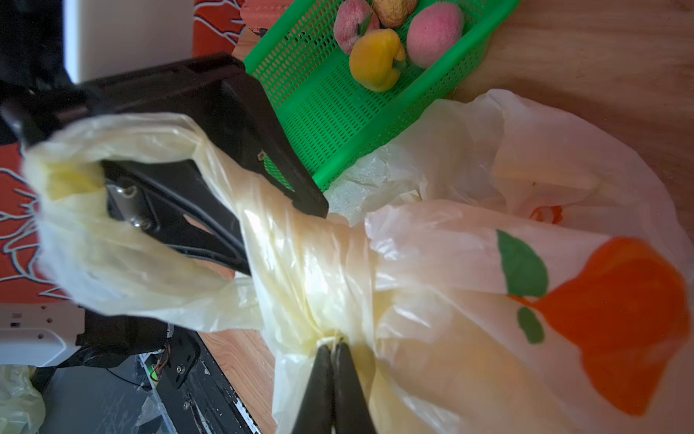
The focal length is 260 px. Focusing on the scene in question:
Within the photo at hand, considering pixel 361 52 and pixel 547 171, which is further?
pixel 361 52

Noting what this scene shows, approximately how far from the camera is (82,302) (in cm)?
8.4

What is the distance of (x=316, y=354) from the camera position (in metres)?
0.089

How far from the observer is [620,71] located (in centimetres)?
27.3

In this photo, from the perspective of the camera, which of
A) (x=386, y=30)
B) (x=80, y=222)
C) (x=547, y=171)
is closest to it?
(x=80, y=222)

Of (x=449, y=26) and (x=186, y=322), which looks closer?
(x=186, y=322)

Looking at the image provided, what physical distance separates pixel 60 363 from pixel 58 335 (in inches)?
2.27

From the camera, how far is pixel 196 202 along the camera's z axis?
9.4 cm

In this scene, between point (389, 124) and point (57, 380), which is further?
point (57, 380)

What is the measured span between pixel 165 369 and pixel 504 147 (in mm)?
583

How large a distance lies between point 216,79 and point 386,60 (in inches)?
10.90

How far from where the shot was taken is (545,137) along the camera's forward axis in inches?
8.41

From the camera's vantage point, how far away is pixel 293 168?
0.120 meters

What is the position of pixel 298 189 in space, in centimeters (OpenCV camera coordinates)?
(-2.4, -1.3, 12.5)

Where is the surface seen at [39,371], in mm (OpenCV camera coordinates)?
(-758, 355, 603)

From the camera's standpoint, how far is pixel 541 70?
11.99 inches

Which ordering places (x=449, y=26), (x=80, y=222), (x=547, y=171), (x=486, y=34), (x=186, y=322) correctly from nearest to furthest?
(x=80, y=222) → (x=186, y=322) → (x=547, y=171) → (x=486, y=34) → (x=449, y=26)

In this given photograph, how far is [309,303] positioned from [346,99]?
1.236ft

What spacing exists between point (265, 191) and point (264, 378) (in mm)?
353

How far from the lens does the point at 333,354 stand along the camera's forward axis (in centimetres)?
8.7

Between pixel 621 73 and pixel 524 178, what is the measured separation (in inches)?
6.84

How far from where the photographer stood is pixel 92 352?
0.340m

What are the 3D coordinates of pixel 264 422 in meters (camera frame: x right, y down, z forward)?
(-0.110, 0.253, 0.342)
